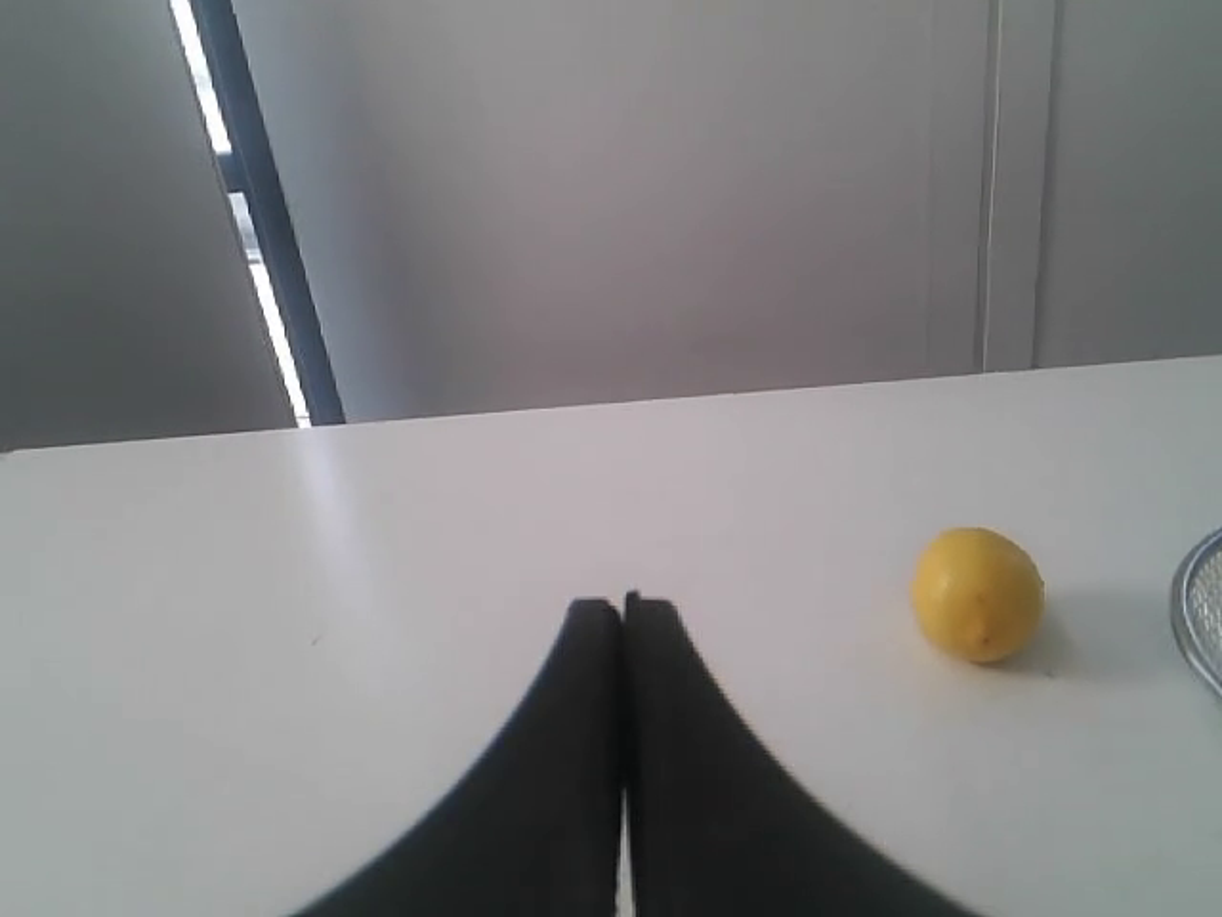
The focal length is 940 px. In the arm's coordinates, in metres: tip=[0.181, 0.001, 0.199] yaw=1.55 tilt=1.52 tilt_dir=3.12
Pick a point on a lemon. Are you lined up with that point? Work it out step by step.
Lemon: pixel (978, 595)
Spot straight below the gripper: below the image
Error right in the image ~ 0.142 m
Error up in the image ~ 0.239 m
Image right, in the arm's axes = (cos(yaw), sin(yaw)) = (cos(1.55), sin(1.55)) = (0.021, 1.000)
Image up, in the arm's axes = (-sin(yaw), cos(yaw)) = (-1.000, 0.021)
Move = error right * image right + error up * image up = 0.142 * (0.021, 1.000) + 0.239 * (-1.000, 0.021) = (-0.236, 0.147) m
Target = tip + move = (0.181, 0.001) + (-0.236, 0.147) = (-0.055, 0.148) m
Length of the move = sqrt((-0.236)**2 + 0.147**2) = 0.278 m
Lined up (within 0.02 m)? 0.278 >= 0.02, so no
